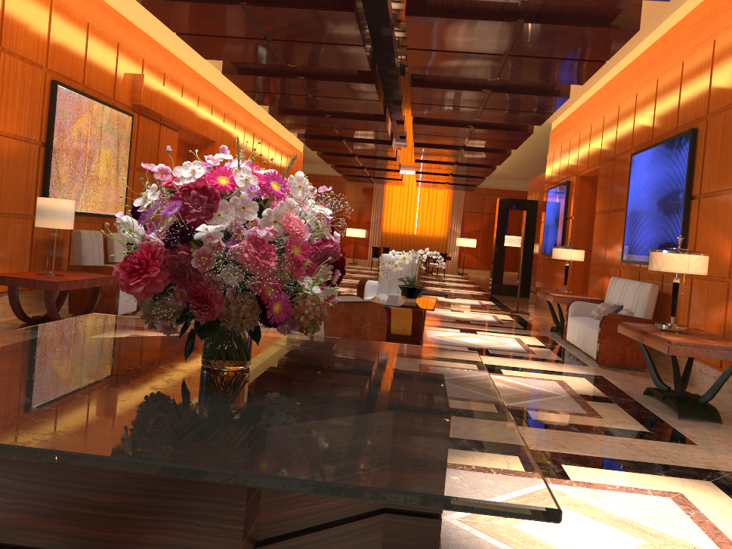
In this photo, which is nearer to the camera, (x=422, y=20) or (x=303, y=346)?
(x=303, y=346)

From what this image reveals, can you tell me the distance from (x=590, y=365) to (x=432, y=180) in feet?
50.9

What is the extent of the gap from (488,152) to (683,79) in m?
7.49

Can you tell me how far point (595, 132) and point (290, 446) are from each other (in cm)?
1085

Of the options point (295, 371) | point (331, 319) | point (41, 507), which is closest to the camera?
point (41, 507)

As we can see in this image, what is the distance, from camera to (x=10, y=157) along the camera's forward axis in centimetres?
671

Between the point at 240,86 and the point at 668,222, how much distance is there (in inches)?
249

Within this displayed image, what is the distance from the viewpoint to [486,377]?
2164 mm

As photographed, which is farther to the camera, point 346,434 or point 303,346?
point 303,346

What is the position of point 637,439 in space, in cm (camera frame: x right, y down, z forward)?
(177, 108, 441)

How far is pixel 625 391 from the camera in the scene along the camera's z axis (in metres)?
5.99

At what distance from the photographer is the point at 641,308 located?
7.23 metres

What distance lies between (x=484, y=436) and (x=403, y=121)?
52.0 ft

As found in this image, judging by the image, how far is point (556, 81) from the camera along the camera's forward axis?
816 centimetres

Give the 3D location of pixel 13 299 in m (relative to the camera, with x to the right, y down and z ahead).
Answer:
(-3.23, 0.23, 6.15)

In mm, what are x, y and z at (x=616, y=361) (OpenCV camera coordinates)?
(2643, 916, 7115)

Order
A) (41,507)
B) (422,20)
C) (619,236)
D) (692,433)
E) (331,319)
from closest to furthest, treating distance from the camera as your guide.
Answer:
(41,507), (692,433), (331,319), (422,20), (619,236)

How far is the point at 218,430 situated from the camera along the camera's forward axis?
136cm

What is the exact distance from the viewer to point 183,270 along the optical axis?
5.66 ft

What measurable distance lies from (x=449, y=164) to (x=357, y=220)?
11636mm

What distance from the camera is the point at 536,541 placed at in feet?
8.99

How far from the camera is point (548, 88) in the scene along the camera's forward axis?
891cm
